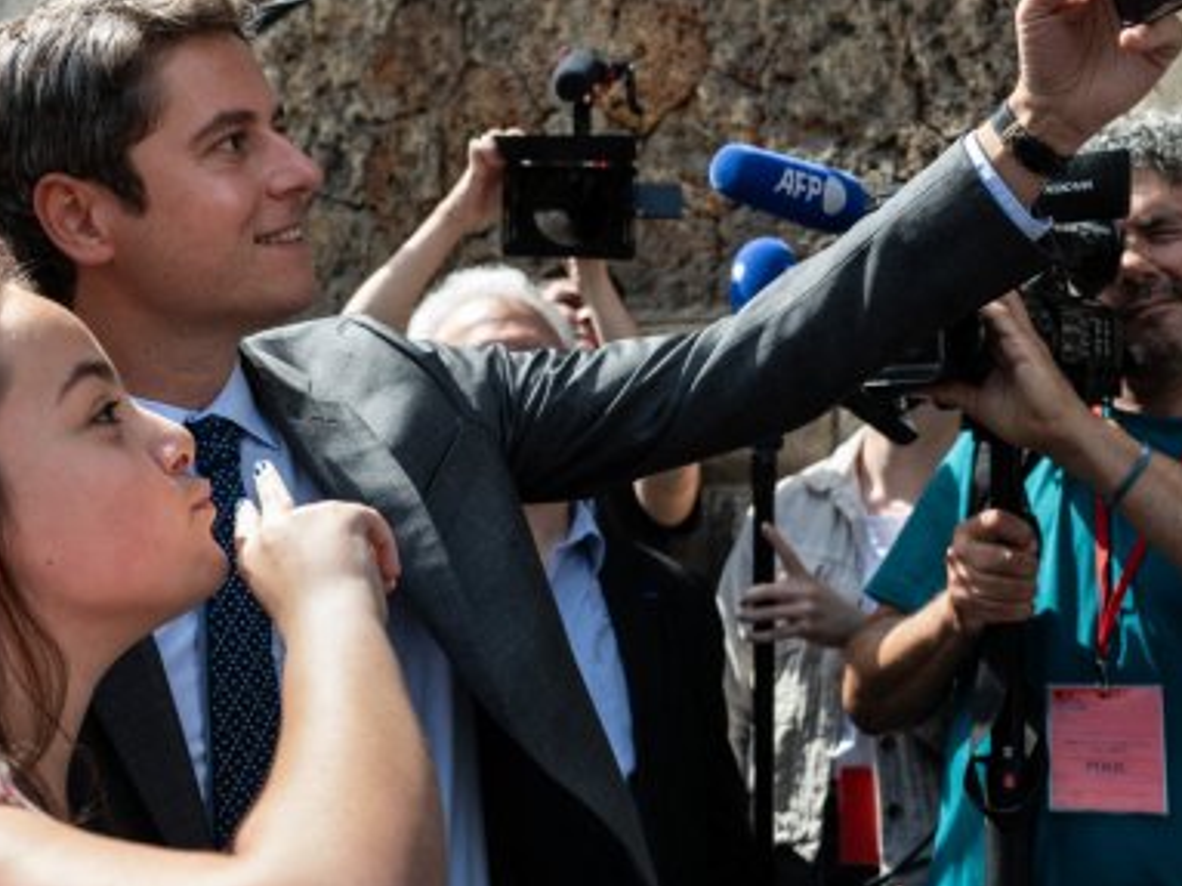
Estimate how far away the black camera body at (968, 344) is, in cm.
219.7
